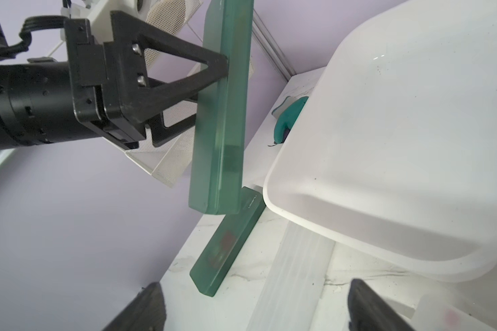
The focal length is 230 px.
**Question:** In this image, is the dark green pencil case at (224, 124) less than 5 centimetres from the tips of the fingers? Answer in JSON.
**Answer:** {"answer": false}

